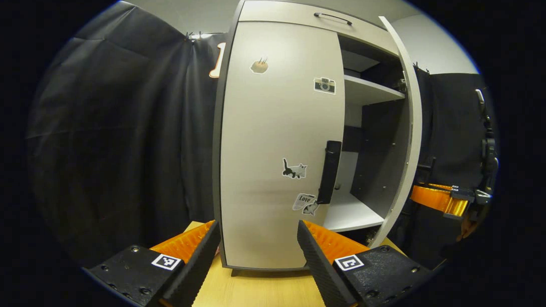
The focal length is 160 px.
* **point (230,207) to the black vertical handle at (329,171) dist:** 0.225 metres
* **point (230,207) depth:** 0.329 metres
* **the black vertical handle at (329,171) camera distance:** 0.286 metres
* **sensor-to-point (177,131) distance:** 0.822 metres
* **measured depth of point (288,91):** 0.294 metres
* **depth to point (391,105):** 0.411 metres
